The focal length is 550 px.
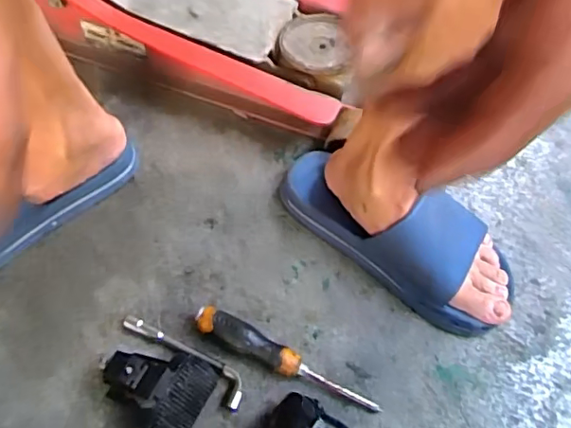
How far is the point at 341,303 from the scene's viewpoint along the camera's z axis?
1.911ft

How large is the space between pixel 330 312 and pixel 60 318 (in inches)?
11.07

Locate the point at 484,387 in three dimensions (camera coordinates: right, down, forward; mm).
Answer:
(196, 171, 538)

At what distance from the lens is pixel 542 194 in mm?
673

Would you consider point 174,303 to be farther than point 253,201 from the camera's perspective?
No

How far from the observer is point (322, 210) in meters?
0.61

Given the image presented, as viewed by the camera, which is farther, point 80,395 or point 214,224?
point 214,224

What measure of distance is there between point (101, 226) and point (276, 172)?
215 mm

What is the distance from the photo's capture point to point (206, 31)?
0.71 m

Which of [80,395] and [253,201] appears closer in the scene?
[80,395]

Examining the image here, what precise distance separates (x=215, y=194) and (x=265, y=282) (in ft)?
0.43

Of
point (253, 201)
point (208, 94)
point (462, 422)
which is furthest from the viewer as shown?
point (208, 94)

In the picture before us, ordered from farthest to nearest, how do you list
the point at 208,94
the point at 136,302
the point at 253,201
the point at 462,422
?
the point at 208,94, the point at 253,201, the point at 136,302, the point at 462,422

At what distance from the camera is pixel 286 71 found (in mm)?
695

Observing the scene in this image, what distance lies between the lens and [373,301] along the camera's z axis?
585mm

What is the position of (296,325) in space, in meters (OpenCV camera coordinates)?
(0.012, 0.116, 0.569)

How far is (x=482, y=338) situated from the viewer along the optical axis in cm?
56.4

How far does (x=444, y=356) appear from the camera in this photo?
557mm

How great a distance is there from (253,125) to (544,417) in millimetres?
464

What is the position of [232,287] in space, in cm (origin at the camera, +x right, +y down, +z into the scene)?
(-5.7, 7.9, 58.7)

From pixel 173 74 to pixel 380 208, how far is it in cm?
35.9

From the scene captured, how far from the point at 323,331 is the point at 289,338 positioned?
0.04 m

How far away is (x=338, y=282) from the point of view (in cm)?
59.3
